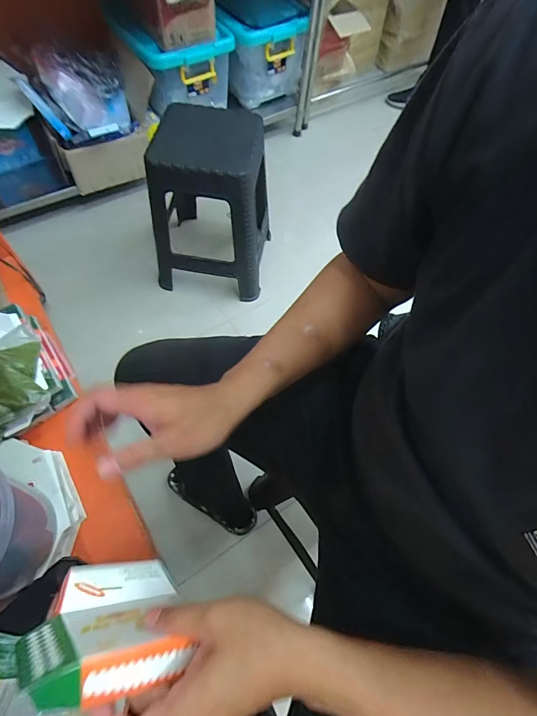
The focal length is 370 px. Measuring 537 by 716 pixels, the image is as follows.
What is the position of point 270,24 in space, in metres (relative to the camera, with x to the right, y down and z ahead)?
(0.009, -1.353, 1.483)

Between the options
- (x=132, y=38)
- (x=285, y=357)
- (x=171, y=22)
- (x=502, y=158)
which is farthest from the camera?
(x=171, y=22)

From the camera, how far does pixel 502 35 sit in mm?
186

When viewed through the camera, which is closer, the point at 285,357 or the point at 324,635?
the point at 324,635

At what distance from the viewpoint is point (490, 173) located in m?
0.197

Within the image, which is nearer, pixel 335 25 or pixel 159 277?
pixel 159 277

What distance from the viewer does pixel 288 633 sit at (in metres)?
0.264

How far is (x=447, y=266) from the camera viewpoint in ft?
0.789

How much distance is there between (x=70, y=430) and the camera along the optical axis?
84.4 cm

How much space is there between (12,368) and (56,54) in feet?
2.885

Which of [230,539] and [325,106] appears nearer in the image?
[230,539]

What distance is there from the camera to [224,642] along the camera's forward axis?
0.842 ft

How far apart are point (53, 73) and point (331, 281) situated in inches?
48.15

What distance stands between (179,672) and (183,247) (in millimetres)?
1069

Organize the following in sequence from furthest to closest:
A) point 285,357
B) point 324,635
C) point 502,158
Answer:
point 285,357, point 324,635, point 502,158

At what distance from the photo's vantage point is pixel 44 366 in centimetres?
84.2

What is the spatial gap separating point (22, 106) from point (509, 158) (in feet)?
4.721

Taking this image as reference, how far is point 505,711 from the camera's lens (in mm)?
241

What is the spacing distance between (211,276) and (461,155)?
1.020 m

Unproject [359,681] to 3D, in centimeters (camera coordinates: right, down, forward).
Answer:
(6.2, 22.1, 25.0)

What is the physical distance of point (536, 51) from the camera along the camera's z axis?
0.177 metres

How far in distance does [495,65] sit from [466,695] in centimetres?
38.5

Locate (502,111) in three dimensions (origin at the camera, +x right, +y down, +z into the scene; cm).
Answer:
(12.0, -12.6, 18.7)
